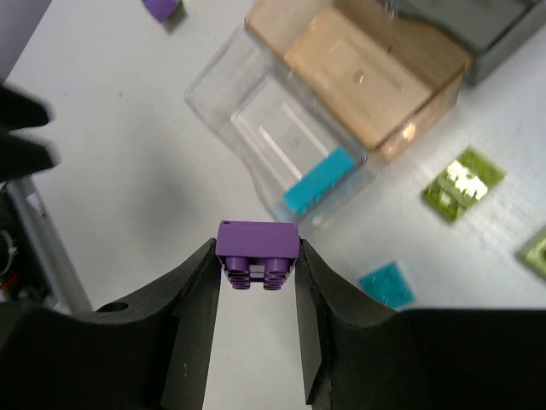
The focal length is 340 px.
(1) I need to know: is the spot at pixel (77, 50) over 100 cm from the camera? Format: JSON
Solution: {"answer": false}
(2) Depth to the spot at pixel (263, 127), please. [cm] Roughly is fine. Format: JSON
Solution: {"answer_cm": 33}
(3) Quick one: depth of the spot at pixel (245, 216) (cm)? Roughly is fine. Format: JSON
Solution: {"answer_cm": 33}
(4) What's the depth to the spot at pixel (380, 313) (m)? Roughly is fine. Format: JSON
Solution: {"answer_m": 0.07}
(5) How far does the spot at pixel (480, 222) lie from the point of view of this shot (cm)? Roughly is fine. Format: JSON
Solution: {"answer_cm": 24}
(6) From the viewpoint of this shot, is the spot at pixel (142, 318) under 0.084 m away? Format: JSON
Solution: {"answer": true}
